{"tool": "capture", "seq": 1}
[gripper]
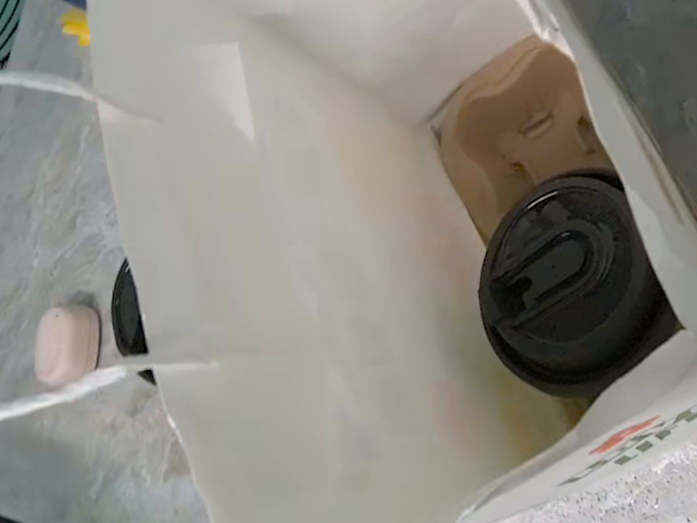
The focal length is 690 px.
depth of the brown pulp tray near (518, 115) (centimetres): 39.8
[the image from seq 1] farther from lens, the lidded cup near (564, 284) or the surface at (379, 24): surface at (379, 24)
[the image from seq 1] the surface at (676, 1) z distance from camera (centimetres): 38.1
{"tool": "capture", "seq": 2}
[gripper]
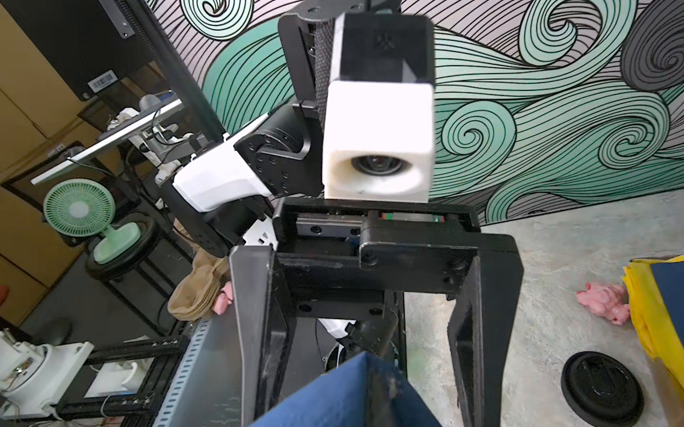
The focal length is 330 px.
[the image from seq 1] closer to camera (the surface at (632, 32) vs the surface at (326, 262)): surface at (326, 262)
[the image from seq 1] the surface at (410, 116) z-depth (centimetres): 39.3
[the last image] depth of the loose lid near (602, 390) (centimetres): 42.3
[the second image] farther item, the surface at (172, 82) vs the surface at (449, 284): surface at (172, 82)
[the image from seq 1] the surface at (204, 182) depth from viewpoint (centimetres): 23.5
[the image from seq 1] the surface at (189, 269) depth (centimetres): 21.3
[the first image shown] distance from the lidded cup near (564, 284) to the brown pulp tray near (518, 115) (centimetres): 17.2
